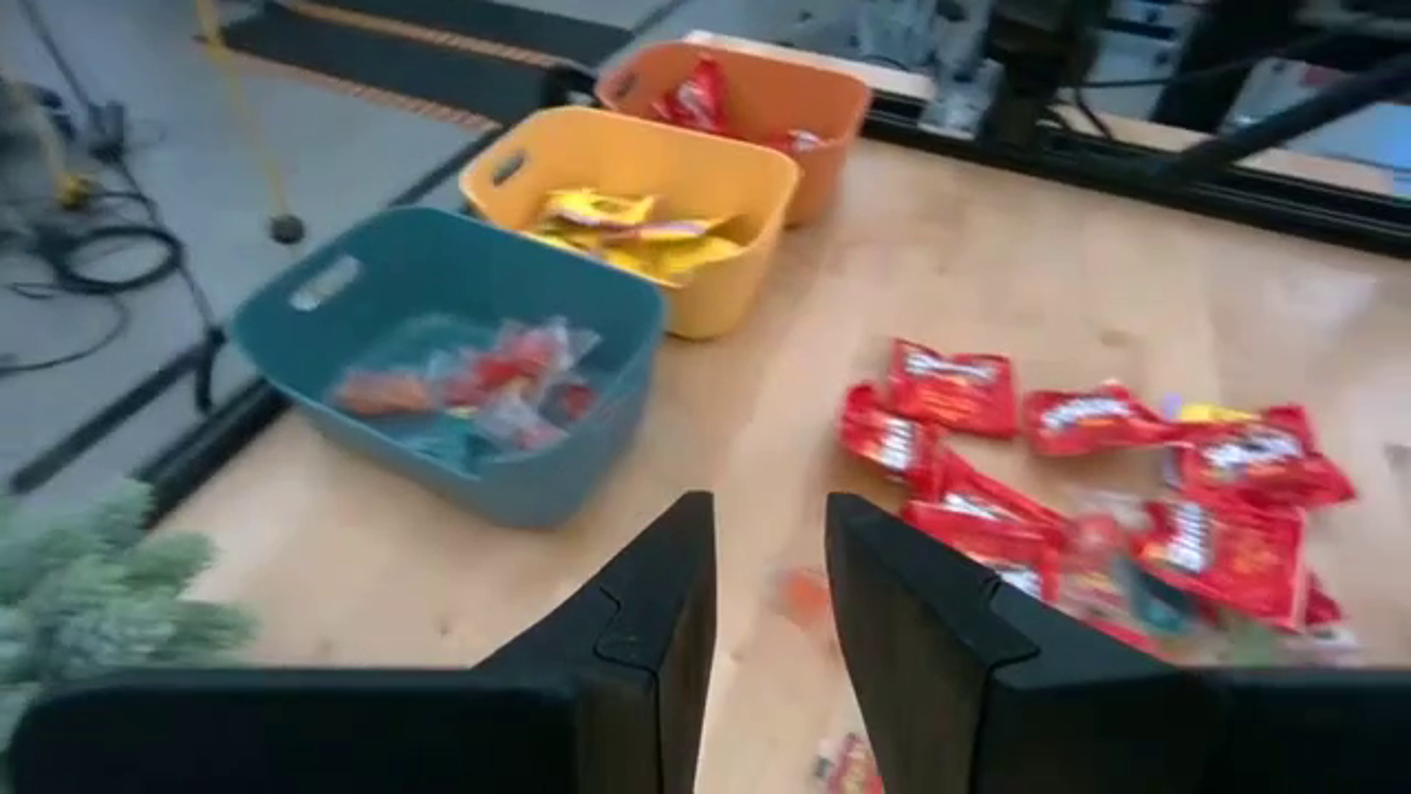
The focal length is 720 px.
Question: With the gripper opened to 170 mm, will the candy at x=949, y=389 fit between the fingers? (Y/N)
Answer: Y

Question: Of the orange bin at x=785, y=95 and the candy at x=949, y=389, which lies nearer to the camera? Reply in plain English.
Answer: Should be the candy.

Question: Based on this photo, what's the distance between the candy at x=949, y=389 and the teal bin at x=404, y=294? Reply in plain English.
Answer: Around 349 mm, point to point.

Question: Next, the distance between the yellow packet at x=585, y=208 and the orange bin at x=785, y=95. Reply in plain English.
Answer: My estimate is 231 mm.

